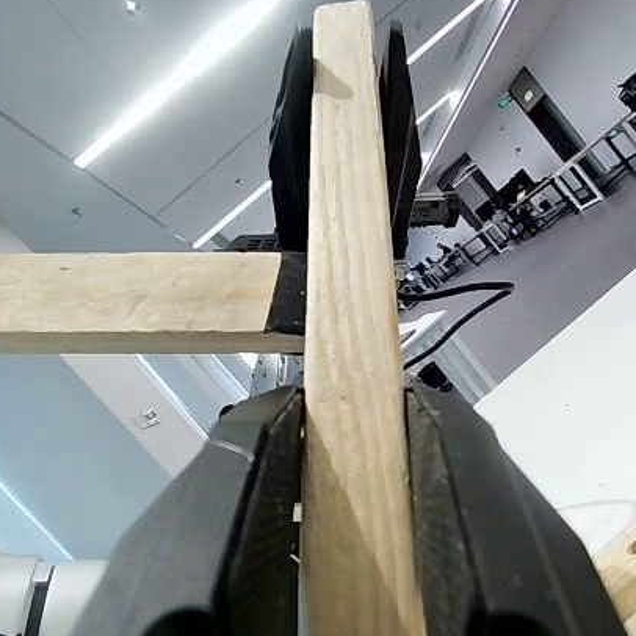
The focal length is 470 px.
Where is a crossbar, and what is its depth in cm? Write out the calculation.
Location: (65, 299)
Edge pixels: (82, 254), (82, 353)
Apparent span = 353 - 254 = 99 px
Real span ≈ 3.0 cm
Depth = focal length × real span / apparent span = 470 × 3.0 / 99 = 14.2 cm
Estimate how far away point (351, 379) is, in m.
0.096
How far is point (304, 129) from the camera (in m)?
0.147
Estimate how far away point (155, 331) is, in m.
0.136
